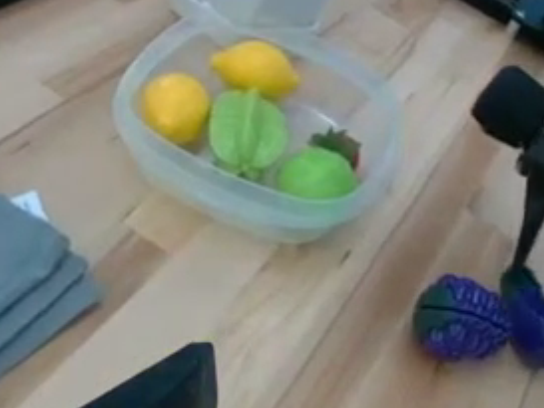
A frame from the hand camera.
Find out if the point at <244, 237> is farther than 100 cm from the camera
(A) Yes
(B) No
(B)
